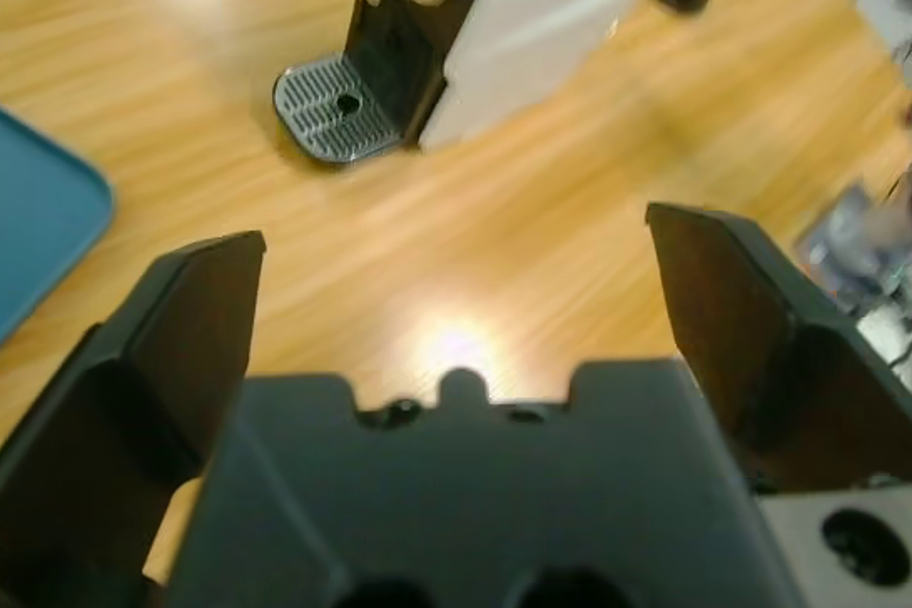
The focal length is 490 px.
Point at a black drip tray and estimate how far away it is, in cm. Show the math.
Position in the image: (326, 107)
Opposite edges: (298, 66), (362, 158)
Size in the image = √((362 − 298)² + (158 − 66)²) = 112 px
Real size ≈ 8.5 cm
Distance from the camera = focal length × real size / size in the image = 490 × 8.5 / 112 = 37.2 cm
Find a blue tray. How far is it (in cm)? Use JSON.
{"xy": [4, 211], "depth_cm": 30.2}
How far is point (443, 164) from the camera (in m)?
0.431
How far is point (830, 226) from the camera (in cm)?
57.6
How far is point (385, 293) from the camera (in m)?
0.380
